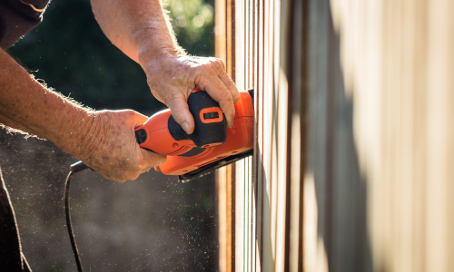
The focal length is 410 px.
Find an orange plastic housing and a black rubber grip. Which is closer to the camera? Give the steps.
Orange plastic housing: pixel (211, 153), depth ≈ 52.7 cm
Black rubber grip: pixel (201, 127), depth ≈ 45.9 cm
Compare the depths: 45.9 < 52.7
Answer: black rubber grip
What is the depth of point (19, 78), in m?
0.453
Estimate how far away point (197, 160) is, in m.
0.544
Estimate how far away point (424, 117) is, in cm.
23.1
